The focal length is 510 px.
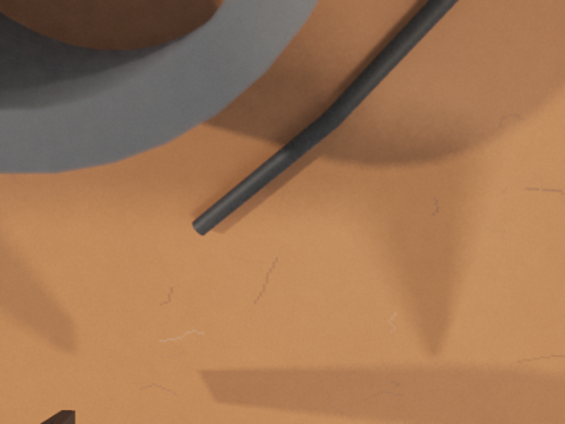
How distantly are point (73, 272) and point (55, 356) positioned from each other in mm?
31

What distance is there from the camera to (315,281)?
136mm

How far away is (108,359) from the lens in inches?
5.82

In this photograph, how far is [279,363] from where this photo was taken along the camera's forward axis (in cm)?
14.9

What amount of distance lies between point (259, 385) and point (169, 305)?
0.04m

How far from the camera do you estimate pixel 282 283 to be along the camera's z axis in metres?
0.14

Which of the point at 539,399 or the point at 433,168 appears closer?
the point at 433,168

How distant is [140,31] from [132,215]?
0.146 ft

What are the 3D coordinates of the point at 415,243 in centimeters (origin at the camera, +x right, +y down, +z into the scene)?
(3.4, 0.8, 13.1)

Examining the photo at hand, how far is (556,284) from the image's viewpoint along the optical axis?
0.14 m

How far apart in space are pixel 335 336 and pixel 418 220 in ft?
0.14

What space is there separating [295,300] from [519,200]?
0.06m

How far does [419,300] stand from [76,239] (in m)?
0.09

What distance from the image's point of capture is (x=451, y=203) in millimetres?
126

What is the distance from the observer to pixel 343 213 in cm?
12.7

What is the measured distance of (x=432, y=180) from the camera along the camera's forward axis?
123mm

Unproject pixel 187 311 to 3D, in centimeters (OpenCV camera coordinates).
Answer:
(-2.6, 2.7, 14.0)

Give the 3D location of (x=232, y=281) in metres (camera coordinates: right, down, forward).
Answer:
(-0.013, 0.019, 0.136)

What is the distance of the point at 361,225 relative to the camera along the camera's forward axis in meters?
0.13

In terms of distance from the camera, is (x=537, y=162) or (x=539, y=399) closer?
(x=537, y=162)
